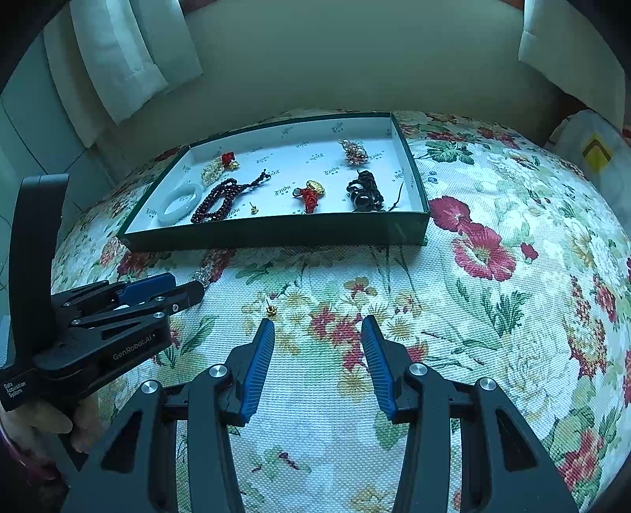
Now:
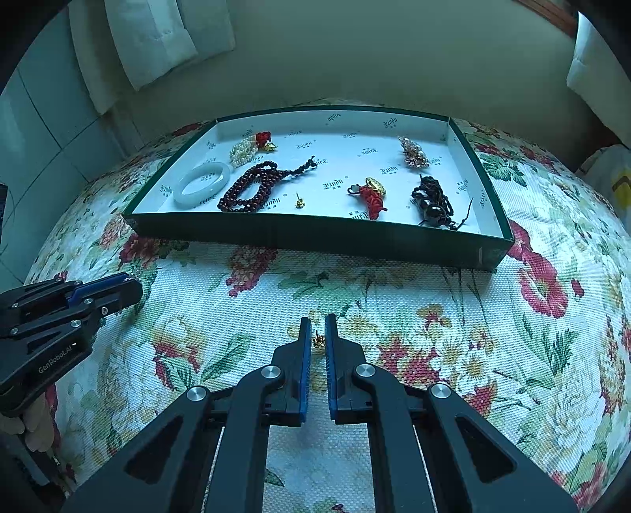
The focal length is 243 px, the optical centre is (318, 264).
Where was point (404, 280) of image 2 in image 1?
[334, 260]
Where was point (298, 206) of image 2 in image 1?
[253, 213]
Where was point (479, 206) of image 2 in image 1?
[411, 189]
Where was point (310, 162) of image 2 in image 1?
[264, 174]
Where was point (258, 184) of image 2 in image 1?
[223, 199]
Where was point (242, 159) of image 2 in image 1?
[211, 179]
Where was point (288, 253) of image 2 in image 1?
[244, 251]
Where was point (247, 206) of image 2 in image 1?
[213, 218]
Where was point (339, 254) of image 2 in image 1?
[282, 246]
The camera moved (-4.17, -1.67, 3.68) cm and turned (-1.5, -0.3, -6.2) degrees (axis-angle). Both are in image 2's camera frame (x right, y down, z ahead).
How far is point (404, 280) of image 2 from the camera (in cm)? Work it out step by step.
Match in image 1: (334, 260)
Lens distortion: small
Corrected for the turn = (334, 260) rotated by (1.5, 0.3, 6.2) degrees = (336, 255)
Shift in x = 336 - 404 = -68 px
Pixels from centre = 336 - 318 = 18 px
Depth = (focal length * move right - pixels from centre * move ahead) / shift = (243 * (-4.17) - 18 * 3.68) / (-68) = (-1013.31 - 66.24) / (-68) = -1079.55 / (-68) = 15.9 cm
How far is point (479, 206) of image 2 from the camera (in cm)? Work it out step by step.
Match in image 1: (411, 189)
Lens distortion: too large to triangulate
Depth by eye ~ 16.7 cm
